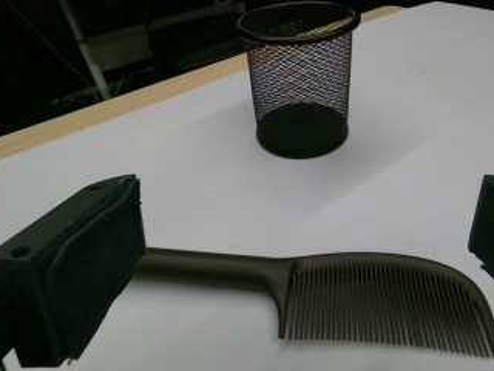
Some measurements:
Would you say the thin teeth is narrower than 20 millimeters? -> no
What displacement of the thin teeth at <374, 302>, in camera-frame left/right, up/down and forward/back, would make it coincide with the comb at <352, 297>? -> left: 11 millimeters; up: 2 millimeters; forward: 2 millimeters
